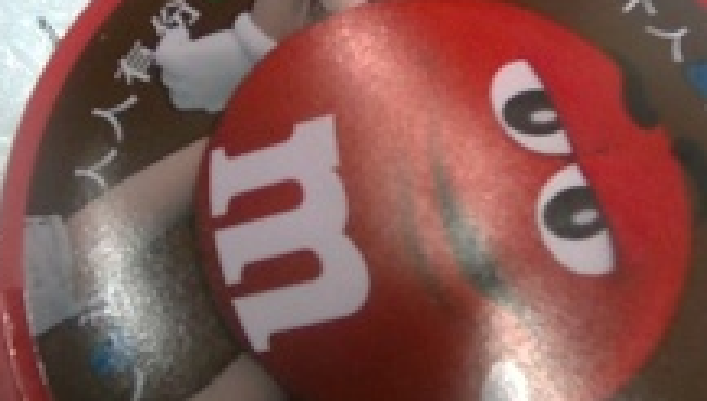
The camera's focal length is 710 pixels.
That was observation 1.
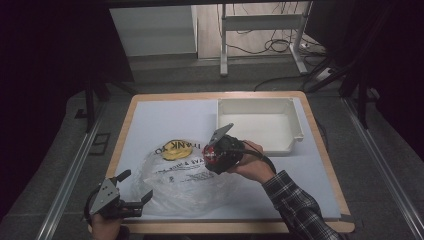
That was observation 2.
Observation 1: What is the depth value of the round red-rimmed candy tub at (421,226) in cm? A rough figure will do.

7

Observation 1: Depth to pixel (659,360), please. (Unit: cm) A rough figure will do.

7

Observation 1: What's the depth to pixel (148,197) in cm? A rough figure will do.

7

